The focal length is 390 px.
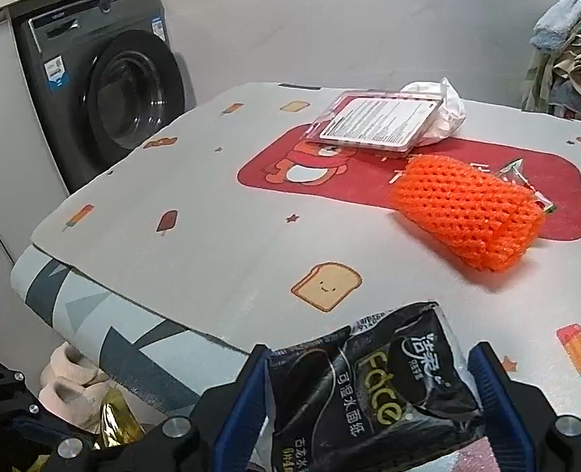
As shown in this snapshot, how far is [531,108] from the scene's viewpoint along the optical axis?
94.9 centimetres

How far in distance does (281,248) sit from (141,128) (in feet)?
3.660

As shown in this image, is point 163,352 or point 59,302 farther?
point 59,302

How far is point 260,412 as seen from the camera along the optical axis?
0.099 m

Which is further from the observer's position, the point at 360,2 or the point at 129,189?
the point at 360,2

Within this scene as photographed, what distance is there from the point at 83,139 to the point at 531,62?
1349 millimetres

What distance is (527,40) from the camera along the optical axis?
3.061 ft

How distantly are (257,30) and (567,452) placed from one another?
139.1 centimetres

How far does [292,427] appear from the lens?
102 mm

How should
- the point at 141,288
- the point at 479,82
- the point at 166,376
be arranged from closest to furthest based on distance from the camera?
1. the point at 166,376
2. the point at 141,288
3. the point at 479,82

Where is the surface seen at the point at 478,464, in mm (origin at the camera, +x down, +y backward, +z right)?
(120, -156, 92)

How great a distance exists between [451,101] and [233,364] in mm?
386

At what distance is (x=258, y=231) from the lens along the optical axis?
1.153 ft

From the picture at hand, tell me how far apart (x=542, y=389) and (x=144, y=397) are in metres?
0.264

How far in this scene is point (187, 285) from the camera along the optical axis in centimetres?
31.3

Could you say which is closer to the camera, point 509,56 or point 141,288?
point 141,288

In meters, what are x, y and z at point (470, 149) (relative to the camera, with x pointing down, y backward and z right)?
(-0.106, -0.413, 0.209)

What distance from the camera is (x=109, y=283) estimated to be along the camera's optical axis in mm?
337

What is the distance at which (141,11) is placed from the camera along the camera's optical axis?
1.103 m

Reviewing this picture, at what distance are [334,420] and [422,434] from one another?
0.025 meters

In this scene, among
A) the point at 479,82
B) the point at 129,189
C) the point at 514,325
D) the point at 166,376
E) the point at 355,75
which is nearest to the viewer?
the point at 514,325

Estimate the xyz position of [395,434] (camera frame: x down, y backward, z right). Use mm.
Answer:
(53, -90, 26)

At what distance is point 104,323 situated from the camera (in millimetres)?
302
